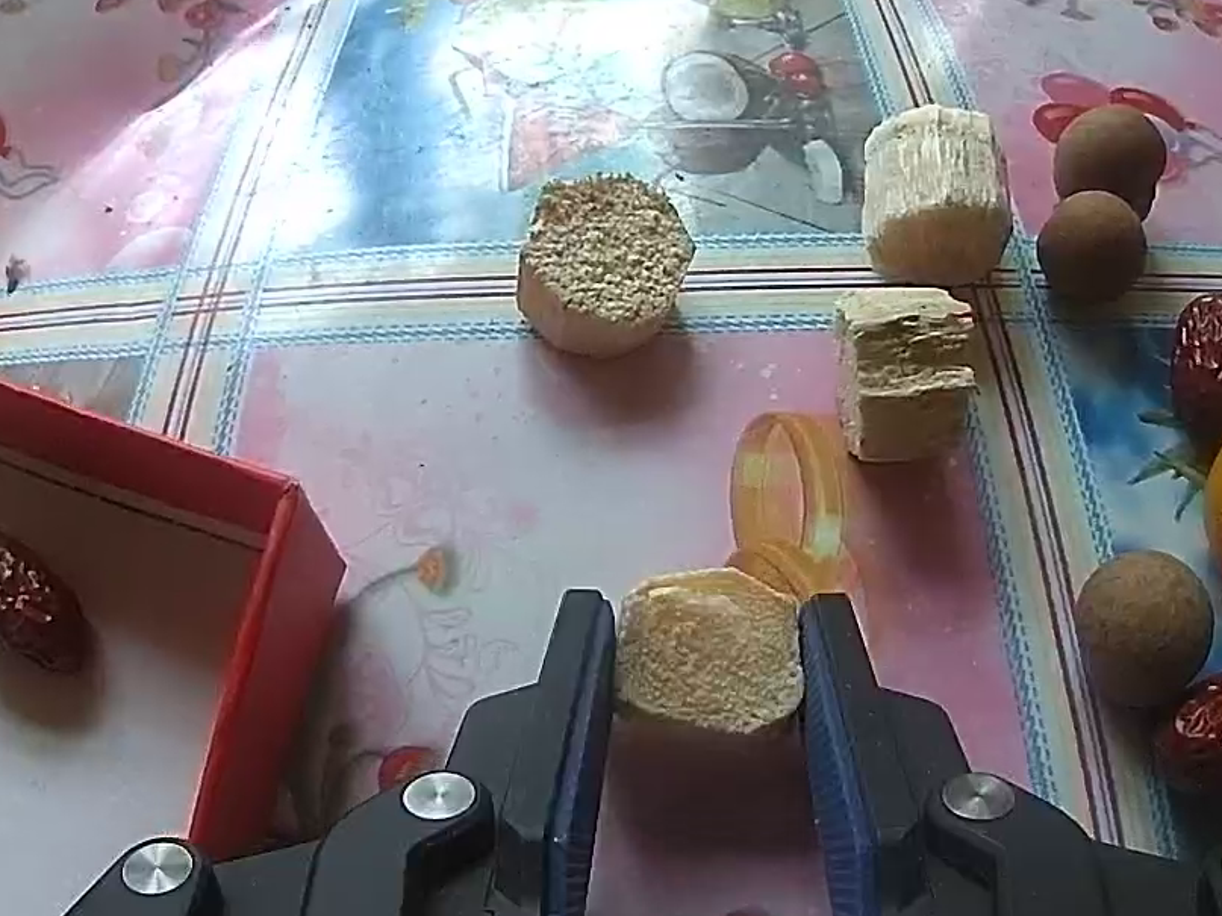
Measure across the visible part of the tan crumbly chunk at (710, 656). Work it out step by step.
True size ≈ 2.1 cm
Endpoints: (710, 570), (710, 730)
Size in the image = 730 - 570 = 160 px
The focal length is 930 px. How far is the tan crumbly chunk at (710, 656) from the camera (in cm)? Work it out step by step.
Distance = focal length × true size / size in the image = 930 × 2.1 / 160 = 12.2 cm
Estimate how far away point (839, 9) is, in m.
0.220
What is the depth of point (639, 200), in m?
0.159
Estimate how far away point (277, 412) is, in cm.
15.1
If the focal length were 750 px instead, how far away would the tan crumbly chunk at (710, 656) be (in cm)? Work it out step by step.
Distance = focal length × true size / size in the image = 750 × 2.1 / 160 = 9.8 cm
